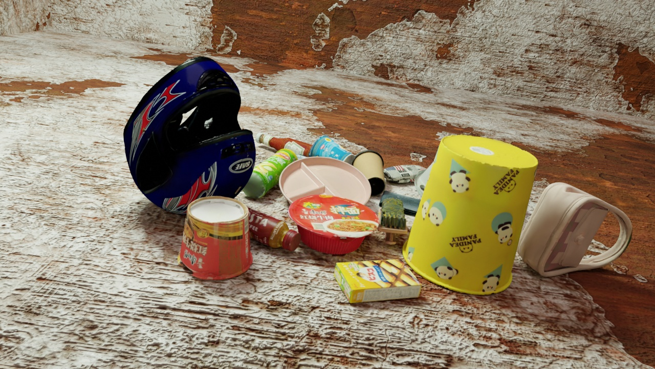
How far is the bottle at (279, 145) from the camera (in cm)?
145.1
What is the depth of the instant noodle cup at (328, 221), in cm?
99.7
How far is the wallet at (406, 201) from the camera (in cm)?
122.3
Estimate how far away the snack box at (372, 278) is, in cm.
86.5
